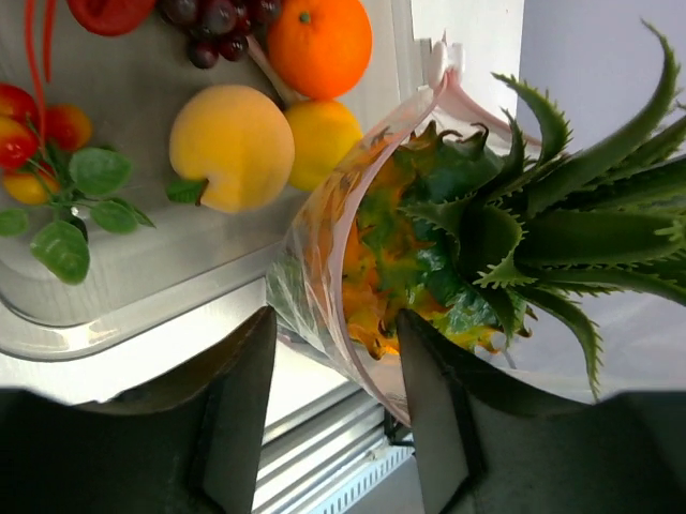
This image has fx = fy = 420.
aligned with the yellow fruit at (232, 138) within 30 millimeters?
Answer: no
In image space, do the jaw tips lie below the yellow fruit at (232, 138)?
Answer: yes
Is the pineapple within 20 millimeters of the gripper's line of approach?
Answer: no
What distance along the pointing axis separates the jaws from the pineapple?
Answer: around 13 millimeters
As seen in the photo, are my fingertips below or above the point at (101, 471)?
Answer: above
